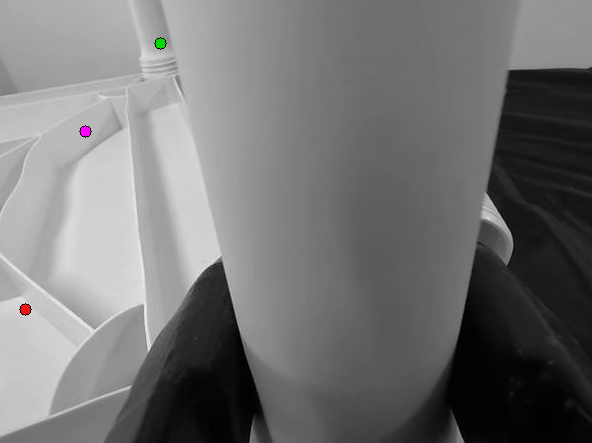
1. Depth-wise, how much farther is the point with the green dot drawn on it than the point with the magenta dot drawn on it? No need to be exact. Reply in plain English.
The additional distance from the camera to the point with the green dot drawn on it, beyond the point with the magenta dot drawn on it, is 2 in.
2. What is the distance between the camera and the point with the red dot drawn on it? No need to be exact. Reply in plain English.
The point with the red dot drawn on it appears at a camera distance of 7 in.
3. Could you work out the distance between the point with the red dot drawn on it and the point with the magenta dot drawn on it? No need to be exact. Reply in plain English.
Between the point with the red dot drawn on it and the point with the magenta dot drawn on it, the distance is 7 in.
